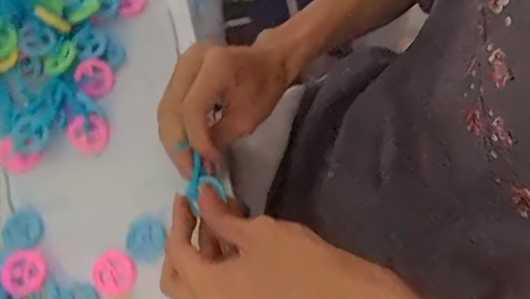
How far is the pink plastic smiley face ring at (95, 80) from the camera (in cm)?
37.5
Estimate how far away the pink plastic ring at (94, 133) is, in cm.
37.0
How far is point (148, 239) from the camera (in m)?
0.333
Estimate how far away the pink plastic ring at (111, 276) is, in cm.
32.3
